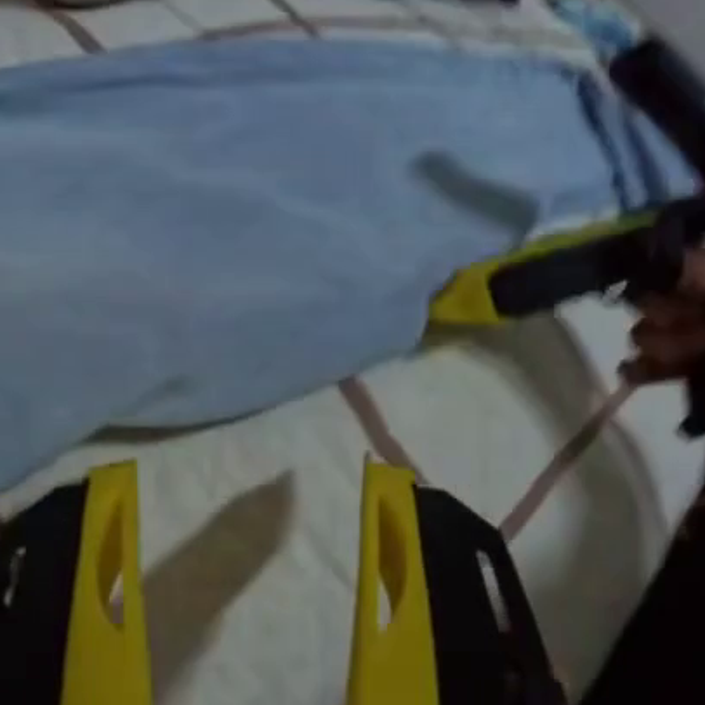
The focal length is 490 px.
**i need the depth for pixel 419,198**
0.361 m

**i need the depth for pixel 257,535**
0.220 m

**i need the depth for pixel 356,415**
0.272 m

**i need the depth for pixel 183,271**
0.244 m

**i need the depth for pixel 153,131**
0.276 m

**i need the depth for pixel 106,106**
0.267 m

